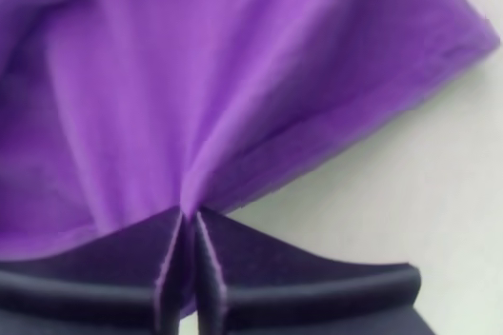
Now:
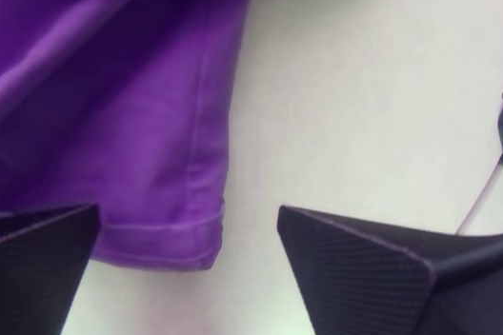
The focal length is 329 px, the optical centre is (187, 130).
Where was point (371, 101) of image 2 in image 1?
[440, 314]
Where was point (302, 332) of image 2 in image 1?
out of view
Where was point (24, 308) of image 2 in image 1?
on the gripper
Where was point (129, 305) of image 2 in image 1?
out of view
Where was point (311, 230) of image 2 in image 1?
on the gripper
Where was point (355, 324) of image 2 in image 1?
on the gripper
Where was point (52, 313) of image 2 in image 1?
on the gripper
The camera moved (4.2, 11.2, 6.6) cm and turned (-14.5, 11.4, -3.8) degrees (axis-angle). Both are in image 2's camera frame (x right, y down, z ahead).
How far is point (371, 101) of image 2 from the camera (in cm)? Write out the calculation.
Same point in image 1: (440, 314)
Lens distortion: too large to triangulate
Estimated depth ≈ 15.3 cm
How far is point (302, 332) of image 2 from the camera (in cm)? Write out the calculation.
Same point in image 1: out of view, so can't triangulate
Estimated depth ≈ 17.6 cm
